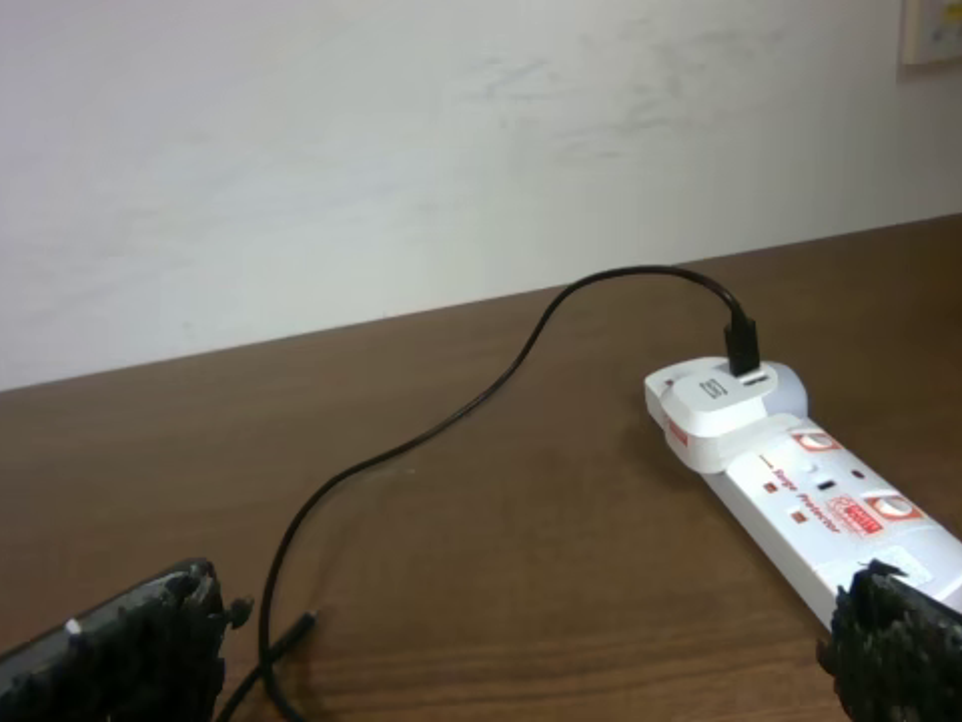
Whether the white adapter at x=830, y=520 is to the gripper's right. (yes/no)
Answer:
yes
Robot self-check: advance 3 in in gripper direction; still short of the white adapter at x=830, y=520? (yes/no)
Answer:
yes
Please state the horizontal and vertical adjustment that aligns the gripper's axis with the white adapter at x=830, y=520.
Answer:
right by 5.0 in, then down by 4.4 in
